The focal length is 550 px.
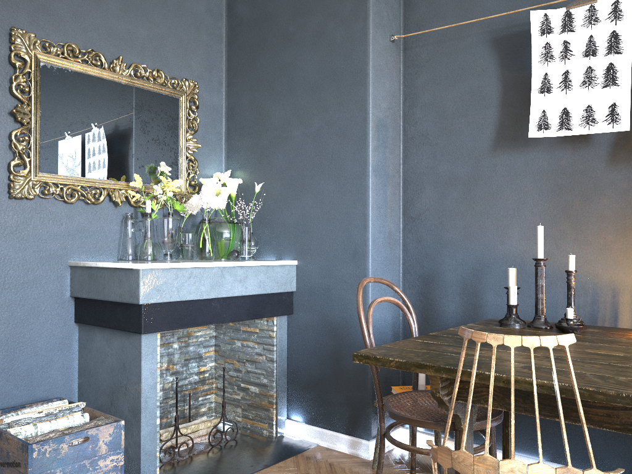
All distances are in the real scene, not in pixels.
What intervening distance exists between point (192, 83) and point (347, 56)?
38.1 inches

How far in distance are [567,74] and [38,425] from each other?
262cm

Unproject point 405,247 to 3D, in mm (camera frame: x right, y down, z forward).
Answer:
(482, 11, 2957)

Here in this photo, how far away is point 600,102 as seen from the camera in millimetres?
2264

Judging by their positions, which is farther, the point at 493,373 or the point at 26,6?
the point at 26,6

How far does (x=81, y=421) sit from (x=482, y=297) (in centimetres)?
190

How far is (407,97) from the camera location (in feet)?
9.70

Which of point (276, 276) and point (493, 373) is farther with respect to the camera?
point (276, 276)

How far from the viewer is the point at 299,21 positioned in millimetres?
3056

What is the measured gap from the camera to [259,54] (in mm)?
3255

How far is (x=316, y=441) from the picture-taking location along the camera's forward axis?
9.51 ft

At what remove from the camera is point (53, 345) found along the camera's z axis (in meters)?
2.62

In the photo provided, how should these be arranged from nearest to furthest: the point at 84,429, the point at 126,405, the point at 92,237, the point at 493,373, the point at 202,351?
the point at 493,373
the point at 84,429
the point at 126,405
the point at 92,237
the point at 202,351

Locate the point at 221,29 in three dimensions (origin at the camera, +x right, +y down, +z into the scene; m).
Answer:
(-0.59, -1.35, 3.43)

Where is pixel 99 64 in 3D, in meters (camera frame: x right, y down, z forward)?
(-1.09, -0.91, 2.75)

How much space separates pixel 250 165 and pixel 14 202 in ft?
4.27

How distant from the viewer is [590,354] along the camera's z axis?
1.62 m

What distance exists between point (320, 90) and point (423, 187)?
2.51 feet

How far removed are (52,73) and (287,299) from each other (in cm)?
162

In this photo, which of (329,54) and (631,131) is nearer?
(631,131)

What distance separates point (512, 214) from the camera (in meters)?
2.59

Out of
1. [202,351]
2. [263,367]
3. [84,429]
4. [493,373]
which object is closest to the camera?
[493,373]

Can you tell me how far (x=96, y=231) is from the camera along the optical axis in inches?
110
